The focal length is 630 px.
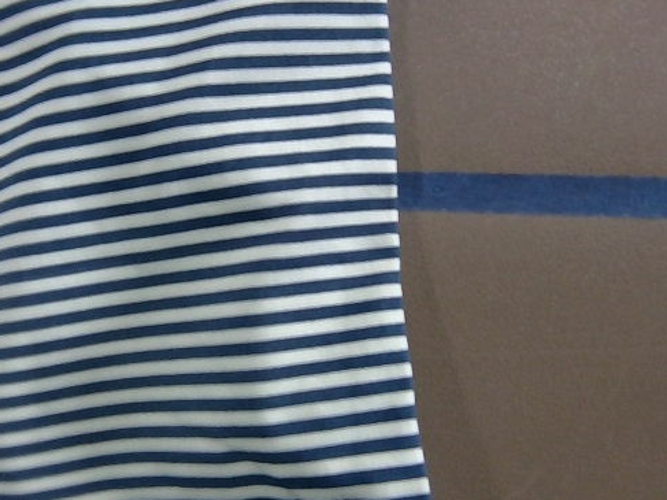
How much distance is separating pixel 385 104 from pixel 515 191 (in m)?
0.039

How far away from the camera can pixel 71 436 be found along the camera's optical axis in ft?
0.531

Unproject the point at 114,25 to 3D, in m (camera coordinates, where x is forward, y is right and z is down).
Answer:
(0.168, -0.060, -0.061)

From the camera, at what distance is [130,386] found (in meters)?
0.160

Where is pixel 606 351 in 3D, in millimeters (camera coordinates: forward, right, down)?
(158, 66, 24)

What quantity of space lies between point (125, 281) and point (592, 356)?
0.118 metres

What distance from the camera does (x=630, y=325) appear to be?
0.516ft

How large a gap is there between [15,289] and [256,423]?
2.92 inches

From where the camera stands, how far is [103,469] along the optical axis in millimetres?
160

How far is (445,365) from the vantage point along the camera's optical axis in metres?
0.161

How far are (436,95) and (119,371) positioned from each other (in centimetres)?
10.8

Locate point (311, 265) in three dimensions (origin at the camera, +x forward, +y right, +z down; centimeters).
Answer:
(15.5, -0.5, 0.4)

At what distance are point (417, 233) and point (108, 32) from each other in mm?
99

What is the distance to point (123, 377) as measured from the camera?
161 millimetres

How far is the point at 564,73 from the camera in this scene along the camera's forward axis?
16.2 cm

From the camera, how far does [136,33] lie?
167mm

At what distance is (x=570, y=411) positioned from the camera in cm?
15.8

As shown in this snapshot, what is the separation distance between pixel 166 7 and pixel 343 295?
0.092 m
